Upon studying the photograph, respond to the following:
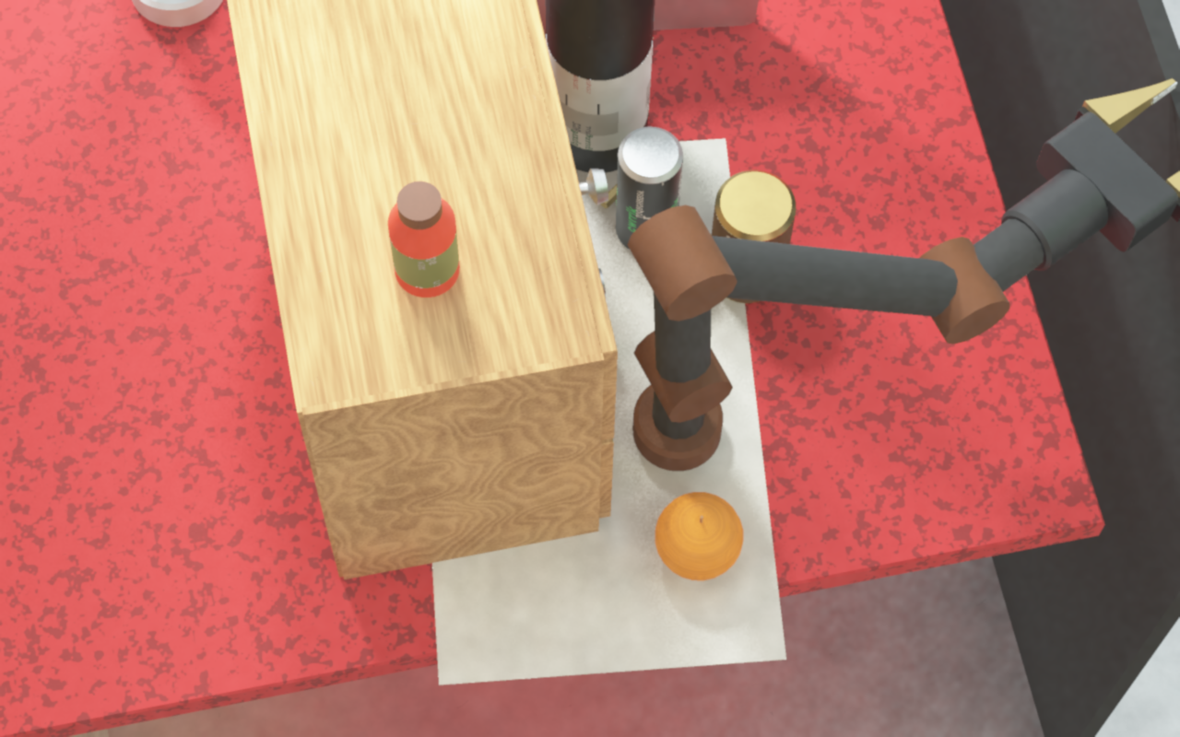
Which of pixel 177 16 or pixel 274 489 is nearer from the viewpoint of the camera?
pixel 274 489

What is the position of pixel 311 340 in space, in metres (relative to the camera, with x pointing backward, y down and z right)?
(-1.685, -0.019, -0.193)

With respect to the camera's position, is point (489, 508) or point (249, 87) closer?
point (249, 87)

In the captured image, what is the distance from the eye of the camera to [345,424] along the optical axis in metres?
1.689

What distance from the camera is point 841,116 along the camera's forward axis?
214.8 cm

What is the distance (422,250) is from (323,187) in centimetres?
13.6

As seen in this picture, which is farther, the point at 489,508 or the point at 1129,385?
the point at 1129,385

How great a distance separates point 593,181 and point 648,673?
108.3 cm

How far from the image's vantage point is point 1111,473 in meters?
2.319

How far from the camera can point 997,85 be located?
2.459m

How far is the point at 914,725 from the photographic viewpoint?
2.762 meters

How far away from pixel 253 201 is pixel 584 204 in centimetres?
28.8

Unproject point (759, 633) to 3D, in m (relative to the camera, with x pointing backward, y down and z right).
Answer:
(-1.949, 0.212, 0.135)

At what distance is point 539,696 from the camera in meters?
2.773

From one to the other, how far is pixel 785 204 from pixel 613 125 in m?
0.175

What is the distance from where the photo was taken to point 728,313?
6.780ft

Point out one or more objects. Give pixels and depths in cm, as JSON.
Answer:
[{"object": "can", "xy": [646, 178], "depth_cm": 196.9}]

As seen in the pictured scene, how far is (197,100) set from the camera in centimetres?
215.0
